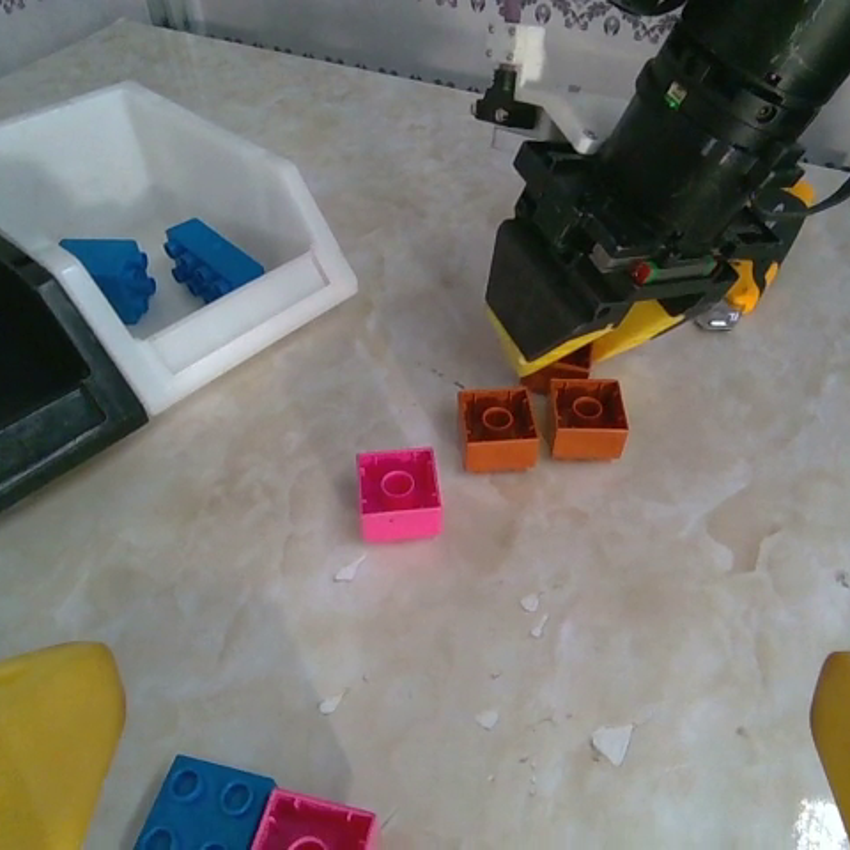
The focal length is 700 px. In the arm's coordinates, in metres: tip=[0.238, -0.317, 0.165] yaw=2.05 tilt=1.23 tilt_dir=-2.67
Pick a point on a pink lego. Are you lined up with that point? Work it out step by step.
Pink lego: pixel (399, 494)
Going straight down, the gripper lands: below the picture
Offset right in the picture: about -0.021 m
Offset up in the picture: about 0.133 m
Picture right, in the arm's axes = (cos(yaw), sin(yaw)) = (cos(2.05), sin(2.05)) = (-0.461, 0.887)
Picture up, in the arm's axes = (-sin(yaw), cos(yaw)) = (-0.887, -0.461)
Move = offset right * picture right + offset up * picture up = -0.021 * (-0.461, 0.887) + 0.133 * (-0.887, -0.461) = (-0.108, -0.080) m
Target = tip + move = (0.238, -0.317) + (-0.108, -0.080) = (0.130, -0.397) m
Length of the move = sqrt((-0.108)^2 + (-0.080)^2) = 0.134 m
Lined up (within 0.02 m)? 0.134 >= 0.02, so no
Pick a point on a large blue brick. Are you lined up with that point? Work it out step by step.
Large blue brick: pixel (211, 804)
Going straight down, the gripper lands: below the picture
Offset right in the picture: about -0.068 m
Offset up in the picture: about 0.021 m
Picture right, in the arm's axes = (cos(yaw), sin(yaw)) = (cos(2.05), sin(2.05)) = (-0.461, 0.887)
Picture up, in the arm's axes = (-sin(yaw), cos(yaw)) = (-0.887, -0.461)
Move = offset right * picture right + offset up * picture up = -0.068 * (-0.461, 0.887) + 0.021 * (-0.887, -0.461) = (0.013, -0.070) m
Target = tip + move = (0.238, -0.317) + (0.013, -0.070) = (0.251, -0.387) m
Length of the move = sqrt(0.013^2 + (-0.070)^2) = 0.071 m
Lined up (within 0.02 m)? 0.071 >= 0.02, so no
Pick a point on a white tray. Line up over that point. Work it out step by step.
White tray: pixel (112, 163)
Going straight down, the gripper lands: below the picture
Offset right in the picture: about -0.200 m
Offset up in the picture: about 0.342 m
Picture right, in the arm's axes = (cos(yaw), sin(yaw)) = (cos(2.05), sin(2.05)) = (-0.461, 0.887)
Picture up, in the arm's axes = (-sin(yaw), cos(yaw)) = (-0.887, -0.461)
Move = offset right * picture right + offset up * picture up = -0.200 * (-0.461, 0.887) + 0.342 * (-0.887, -0.461) = (-0.211, -0.335) m
Target = tip + move = (0.238, -0.317) + (-0.211, -0.335) = (0.027, -0.652) m
Length of the move = sqrt((-0.211)^2 + (-0.335)^2) = 0.396 m
Lined up before the move (within 0.02 m)? 0.396 >= 0.02, so no
